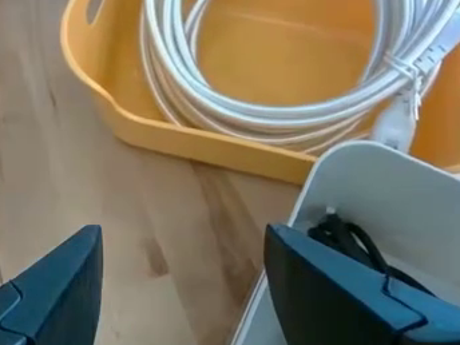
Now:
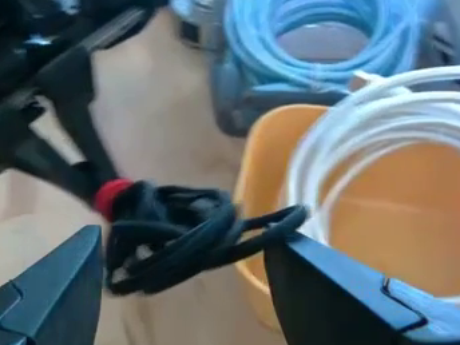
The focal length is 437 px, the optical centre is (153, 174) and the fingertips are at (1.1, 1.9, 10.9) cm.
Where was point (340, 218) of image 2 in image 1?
[210, 33]
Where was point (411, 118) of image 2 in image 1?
out of view
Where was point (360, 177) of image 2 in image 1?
out of view
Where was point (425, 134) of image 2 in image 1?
out of view
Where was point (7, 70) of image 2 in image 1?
out of view
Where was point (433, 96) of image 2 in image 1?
out of view
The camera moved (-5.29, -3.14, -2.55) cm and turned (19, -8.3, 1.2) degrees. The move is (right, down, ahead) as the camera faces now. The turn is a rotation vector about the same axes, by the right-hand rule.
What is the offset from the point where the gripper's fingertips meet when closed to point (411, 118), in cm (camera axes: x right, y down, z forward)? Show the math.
Same point in image 1: out of view, so can't triangulate
Depth ~ 25.4 cm
Right of the camera ~ 15.2 cm
Down from the camera ~ -3.3 cm
From the fingertips = (right, down, depth) - fingertips = (15.2, -3.3, 25.4) - (1.1, 1.9, 10.9) = (14.1, -5.2, 14.5) cm
Between the fingers? no
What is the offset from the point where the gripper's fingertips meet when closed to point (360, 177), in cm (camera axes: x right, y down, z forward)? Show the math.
Same point in image 1: out of view, so can't triangulate
Depth ~ 31.0 cm
Right of the camera = (x - centre x) * depth / focal length = (360 - 153) * 31.0 / 437 = 14.7 cm
Down from the camera = (y - centre y) * depth / focal length = (177 - 174) * 31.0 / 437 = 0.2 cm
From the fingertips = (right, down, depth) - fingertips = (14.7, 0.2, 31.0) - (1.1, 1.9, 10.9) = (13.6, -1.7, 20.1) cm
Between the fingers? no
